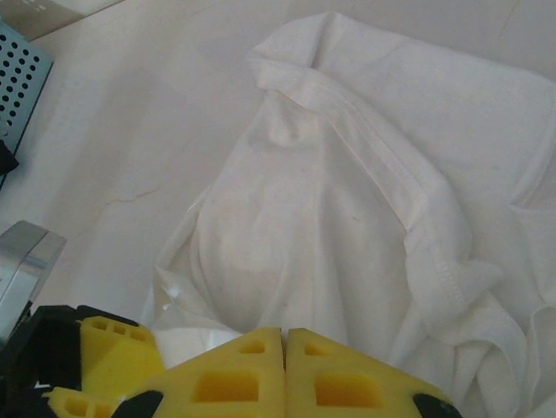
(1) Estimate the distance that separates the t-shirt near x=304, y=196 and point x=128, y=308. Use a full sentence.
Solution: Measured point to point, the t-shirt near x=304, y=196 and point x=128, y=308 are 0.206 m apart.
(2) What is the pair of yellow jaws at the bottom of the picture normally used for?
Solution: They are used for gripping and picking things up.
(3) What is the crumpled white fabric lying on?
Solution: A pale, flat surface.
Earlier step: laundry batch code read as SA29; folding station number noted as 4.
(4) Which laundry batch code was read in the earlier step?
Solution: The laundry batch code was SA29.
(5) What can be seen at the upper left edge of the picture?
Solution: It is a blue-grey panel with rows of round holes.
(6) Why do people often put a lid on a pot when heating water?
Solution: A lid keeps heat in, so the water boils sooner.
